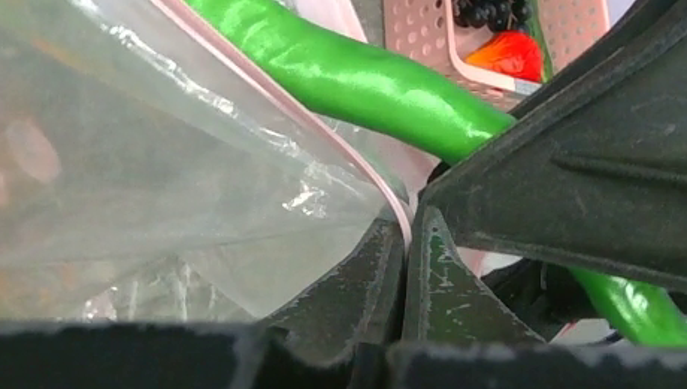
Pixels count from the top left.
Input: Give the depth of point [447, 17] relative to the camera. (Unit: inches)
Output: Point [447, 17] is at a depth of 17.2 inches.
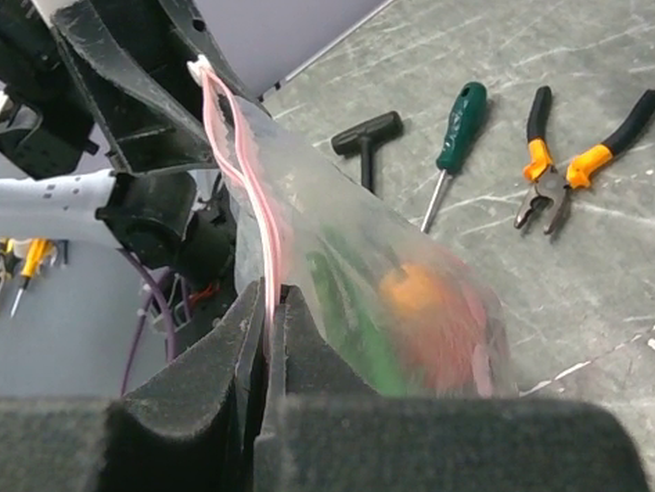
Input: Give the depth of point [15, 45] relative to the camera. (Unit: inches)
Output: Point [15, 45] is at a depth of 14.4 inches.
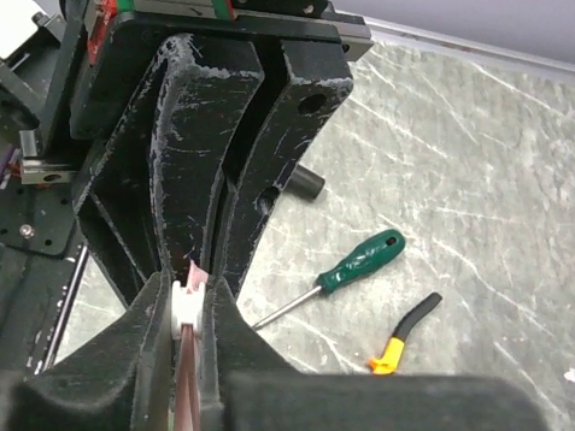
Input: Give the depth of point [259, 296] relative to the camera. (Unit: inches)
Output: Point [259, 296] is at a depth of 18.0 inches.
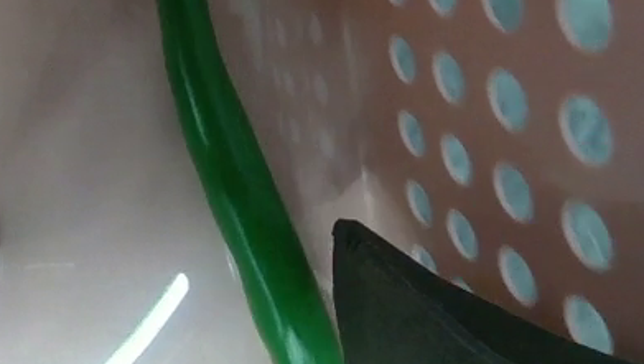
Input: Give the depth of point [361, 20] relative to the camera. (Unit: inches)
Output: Point [361, 20] is at a depth of 5.6 inches.
